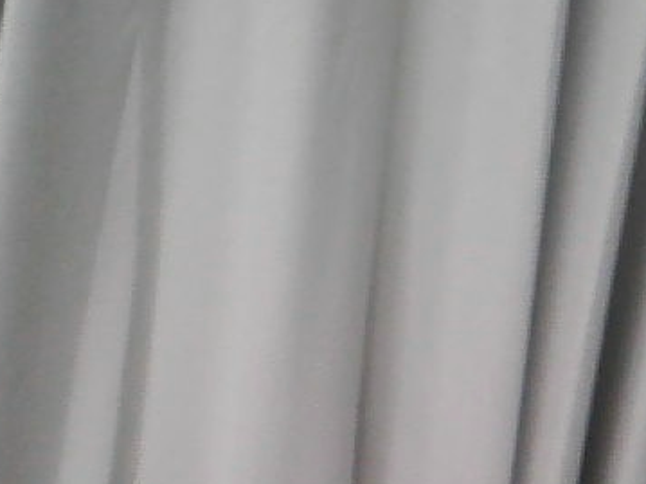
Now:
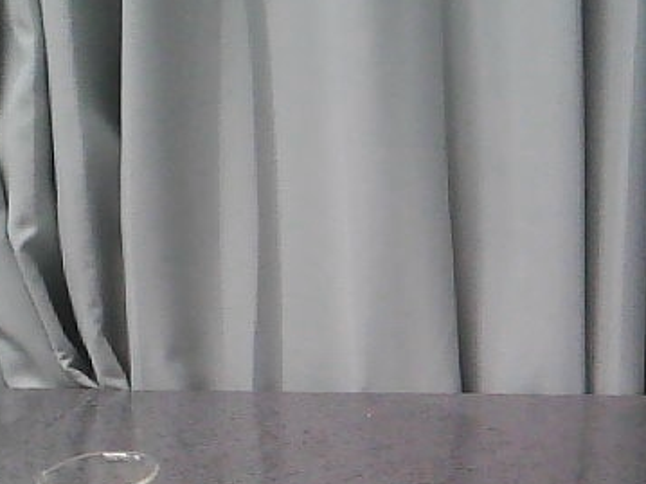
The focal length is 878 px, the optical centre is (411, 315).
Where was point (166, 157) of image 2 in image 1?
[1, 386]
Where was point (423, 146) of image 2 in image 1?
[333, 402]
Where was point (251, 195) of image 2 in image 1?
[107, 432]
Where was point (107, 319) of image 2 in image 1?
out of view
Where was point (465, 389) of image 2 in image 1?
out of view
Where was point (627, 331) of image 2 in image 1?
out of view
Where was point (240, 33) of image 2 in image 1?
[121, 238]
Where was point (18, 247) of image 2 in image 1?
out of view
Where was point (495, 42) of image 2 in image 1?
[430, 291]
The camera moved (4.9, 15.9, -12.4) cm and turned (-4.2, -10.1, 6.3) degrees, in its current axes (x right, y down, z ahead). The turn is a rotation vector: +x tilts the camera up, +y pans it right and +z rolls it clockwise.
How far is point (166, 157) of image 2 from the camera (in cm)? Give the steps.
Same point in image 1: (1, 386)
Lens distortion: small
Corrected for the turn = (1, 386) rotated by (4.2, 10.1, -6.3) degrees = (184, 353)
Parallax in y = 353 - 157 = 196 px
Pixels from centre = 353 - 315 = 38 px
Depth = (focal length * move down - pixels from centre * move ahead) / parallax = (878 * 15.9 - 38 * (-12.4)) / 196 = (13960.2 - (-471.2)) / 196 = 14431.4 / 196 = 73.6 cm
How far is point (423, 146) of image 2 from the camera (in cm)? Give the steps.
Same point in image 1: (333, 402)
Lens distortion: small
Corrected for the turn = (333, 402) rotated by (4.2, 10.1, -6.3) degrees = (494, 337)
Parallax in y = 337 - 146 = 191 px
Pixels from centre = 337 - 315 = 22 px
Depth = (focal length * move down - pixels from centre * move ahead) / parallax = (878 * 15.9 - 22 * (-12.4)) / 191 = (13960.2 - (-272.8)) / 191 = 14233 / 191 = 74.5 cm
